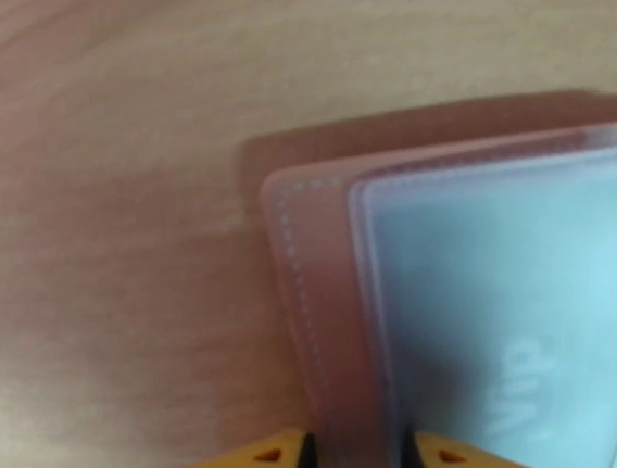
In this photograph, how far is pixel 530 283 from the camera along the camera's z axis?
0.078 meters

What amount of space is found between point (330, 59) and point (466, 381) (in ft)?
0.222

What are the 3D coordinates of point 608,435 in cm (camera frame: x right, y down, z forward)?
(7.3, 5.2, 8.6)

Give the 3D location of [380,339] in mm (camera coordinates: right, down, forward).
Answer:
(14, 20, 86)

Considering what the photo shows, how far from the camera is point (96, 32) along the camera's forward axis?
0.080 metres

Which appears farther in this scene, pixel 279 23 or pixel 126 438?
pixel 126 438

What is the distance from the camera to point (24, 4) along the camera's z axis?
0.258ft

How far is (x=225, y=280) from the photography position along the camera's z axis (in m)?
0.089

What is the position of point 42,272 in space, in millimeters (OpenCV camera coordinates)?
(-62, 9, 91)

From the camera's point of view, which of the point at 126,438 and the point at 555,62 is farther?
the point at 126,438

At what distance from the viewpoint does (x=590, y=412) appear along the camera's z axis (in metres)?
0.084

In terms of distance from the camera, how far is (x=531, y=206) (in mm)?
75

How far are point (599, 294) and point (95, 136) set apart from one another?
4.22 inches

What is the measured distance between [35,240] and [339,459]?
85mm

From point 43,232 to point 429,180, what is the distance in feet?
0.270

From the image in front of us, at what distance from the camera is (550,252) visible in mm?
76

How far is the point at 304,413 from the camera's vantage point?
0.095m

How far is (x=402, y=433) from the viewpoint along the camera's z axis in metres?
0.091
